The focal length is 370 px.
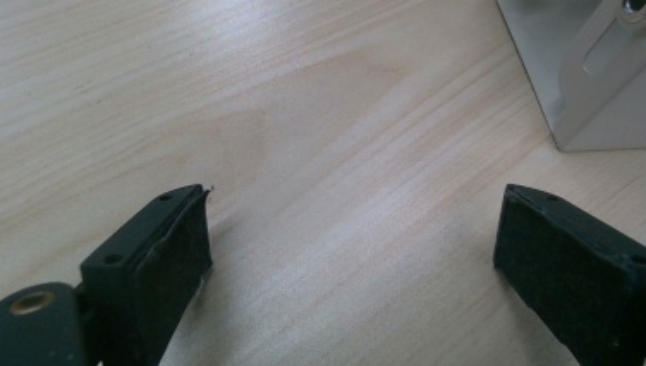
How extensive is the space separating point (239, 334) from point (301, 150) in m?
0.058

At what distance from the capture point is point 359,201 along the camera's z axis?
0.113 m

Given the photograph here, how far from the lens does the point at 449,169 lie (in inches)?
4.70

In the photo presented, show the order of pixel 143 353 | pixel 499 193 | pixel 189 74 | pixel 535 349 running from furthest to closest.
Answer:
pixel 189 74 > pixel 499 193 > pixel 535 349 > pixel 143 353

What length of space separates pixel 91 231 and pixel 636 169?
0.555ft

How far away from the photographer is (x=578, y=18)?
0.506 ft

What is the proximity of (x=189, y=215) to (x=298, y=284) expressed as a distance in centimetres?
3.7

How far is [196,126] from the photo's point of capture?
125mm

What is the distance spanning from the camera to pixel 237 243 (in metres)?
0.106

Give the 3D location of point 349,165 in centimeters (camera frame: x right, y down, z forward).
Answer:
(0.8, -0.5, 11.9)

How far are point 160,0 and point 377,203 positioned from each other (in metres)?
0.127

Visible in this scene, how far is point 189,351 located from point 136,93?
90mm

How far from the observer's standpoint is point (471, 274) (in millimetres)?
103

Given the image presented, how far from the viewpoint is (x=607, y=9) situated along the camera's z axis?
0.314 feet

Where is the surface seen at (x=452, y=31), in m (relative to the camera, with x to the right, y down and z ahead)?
(0.052, -0.061, 0.150)

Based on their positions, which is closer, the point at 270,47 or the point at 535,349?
the point at 535,349

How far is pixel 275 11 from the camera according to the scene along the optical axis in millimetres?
155

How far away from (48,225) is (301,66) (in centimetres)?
9.7

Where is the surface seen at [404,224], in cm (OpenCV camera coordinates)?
(2.4, 1.2, 11.0)

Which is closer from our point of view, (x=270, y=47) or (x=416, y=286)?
(x=416, y=286)

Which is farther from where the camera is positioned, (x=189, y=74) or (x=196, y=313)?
(x=189, y=74)

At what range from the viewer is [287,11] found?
0.155m

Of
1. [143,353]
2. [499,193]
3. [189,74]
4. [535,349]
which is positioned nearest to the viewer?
[143,353]
